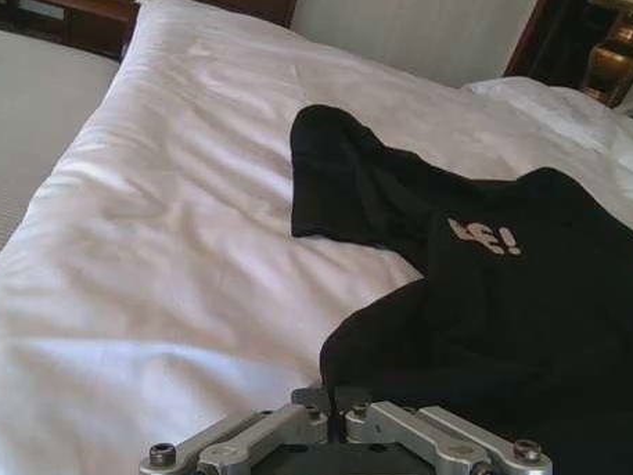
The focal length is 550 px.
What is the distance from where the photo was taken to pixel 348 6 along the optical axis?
3.43 metres

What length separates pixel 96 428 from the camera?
0.872ft

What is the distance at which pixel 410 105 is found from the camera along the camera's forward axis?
1171 millimetres

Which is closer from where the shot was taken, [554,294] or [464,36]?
[554,294]

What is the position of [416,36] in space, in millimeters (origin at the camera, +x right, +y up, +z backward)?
(632, 1276, -3583)

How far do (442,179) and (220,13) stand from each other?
39.00 inches

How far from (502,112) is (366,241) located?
1122mm

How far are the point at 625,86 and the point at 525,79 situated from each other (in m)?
1.08

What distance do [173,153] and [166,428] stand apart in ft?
1.27

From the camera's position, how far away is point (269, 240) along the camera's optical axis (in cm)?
46.8

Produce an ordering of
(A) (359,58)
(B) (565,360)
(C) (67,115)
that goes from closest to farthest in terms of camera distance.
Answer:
1. (B) (565,360)
2. (C) (67,115)
3. (A) (359,58)

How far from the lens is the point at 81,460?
24.8cm

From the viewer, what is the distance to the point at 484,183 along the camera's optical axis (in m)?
0.77

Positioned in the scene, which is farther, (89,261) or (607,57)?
(607,57)

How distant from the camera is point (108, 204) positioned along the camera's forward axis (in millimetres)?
460

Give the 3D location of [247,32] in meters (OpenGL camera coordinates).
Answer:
(-0.167, 0.489, -1.332)

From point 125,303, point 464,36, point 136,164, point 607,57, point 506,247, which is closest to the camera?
point 125,303

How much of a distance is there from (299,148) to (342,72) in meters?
0.65

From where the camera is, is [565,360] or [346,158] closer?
[565,360]

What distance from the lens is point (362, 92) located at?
1143mm

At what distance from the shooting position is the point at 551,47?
3556mm

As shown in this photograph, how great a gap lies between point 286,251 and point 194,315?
11.8cm

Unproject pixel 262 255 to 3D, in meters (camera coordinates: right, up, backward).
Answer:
(-0.045, -0.015, -0.448)
